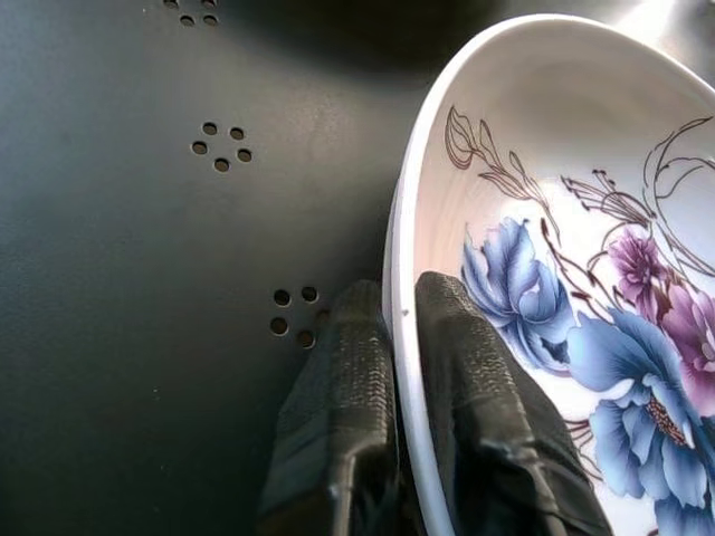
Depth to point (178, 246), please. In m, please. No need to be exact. 0.12 metres
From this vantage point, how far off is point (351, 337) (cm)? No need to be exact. 7 centimetres
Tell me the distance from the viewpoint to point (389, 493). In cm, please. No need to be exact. 6 centimetres
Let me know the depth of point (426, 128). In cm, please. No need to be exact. 9 centimetres
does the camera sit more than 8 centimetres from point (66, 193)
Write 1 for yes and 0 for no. 1
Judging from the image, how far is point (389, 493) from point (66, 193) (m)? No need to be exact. 0.11 metres
